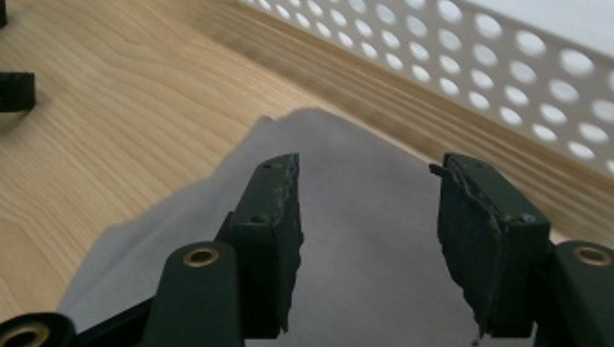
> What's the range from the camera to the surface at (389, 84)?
Roughly 198 mm.
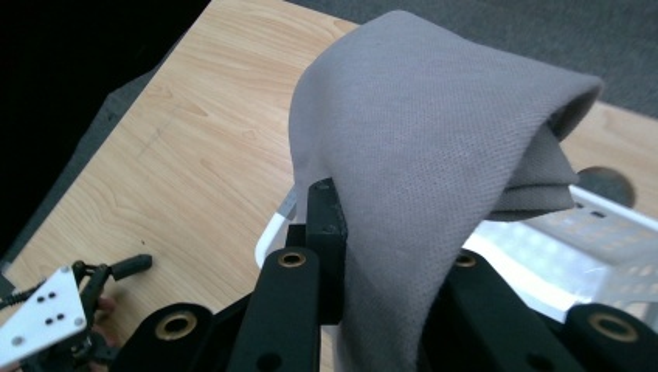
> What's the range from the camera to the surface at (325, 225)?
Roughly 83 mm.
